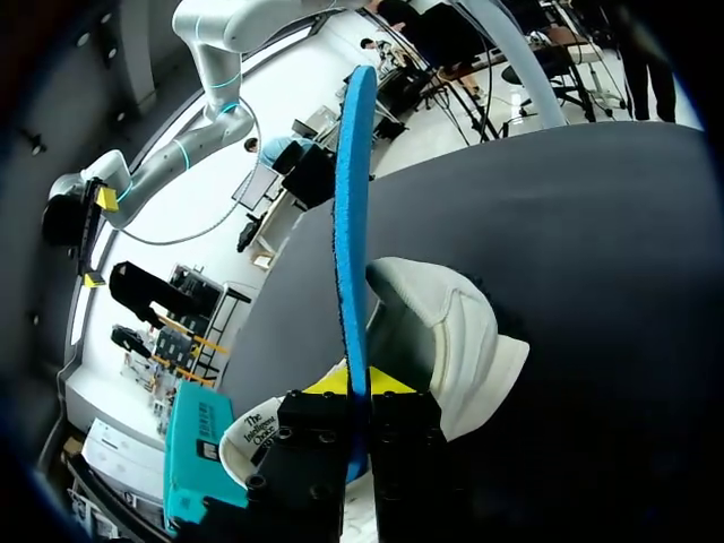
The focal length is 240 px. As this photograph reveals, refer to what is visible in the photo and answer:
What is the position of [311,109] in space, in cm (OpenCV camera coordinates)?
(-73.9, -256.8, 294.5)

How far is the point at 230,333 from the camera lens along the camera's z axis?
2783mm

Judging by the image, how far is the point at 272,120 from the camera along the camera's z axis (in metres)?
2.657

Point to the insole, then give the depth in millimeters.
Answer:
(355, 215), 77 millimeters

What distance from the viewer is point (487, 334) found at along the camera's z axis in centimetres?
12.0

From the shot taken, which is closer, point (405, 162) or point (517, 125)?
point (517, 125)

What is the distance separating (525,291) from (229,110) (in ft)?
2.434

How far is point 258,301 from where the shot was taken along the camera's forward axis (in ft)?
2.509

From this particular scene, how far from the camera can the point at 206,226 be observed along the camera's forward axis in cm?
243.1

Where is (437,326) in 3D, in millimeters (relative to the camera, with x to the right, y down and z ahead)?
(37, 23, 108)

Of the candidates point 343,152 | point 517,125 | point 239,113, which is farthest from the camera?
point 517,125

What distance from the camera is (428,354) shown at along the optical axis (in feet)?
0.397

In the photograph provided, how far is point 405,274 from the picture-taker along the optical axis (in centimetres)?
12.0

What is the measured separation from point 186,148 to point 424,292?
2.032 feet

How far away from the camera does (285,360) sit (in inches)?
16.16

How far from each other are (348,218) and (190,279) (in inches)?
106.48

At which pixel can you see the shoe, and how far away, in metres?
(447, 329), 0.107 metres

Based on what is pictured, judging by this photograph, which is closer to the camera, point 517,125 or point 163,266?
point 517,125

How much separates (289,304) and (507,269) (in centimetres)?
45.8
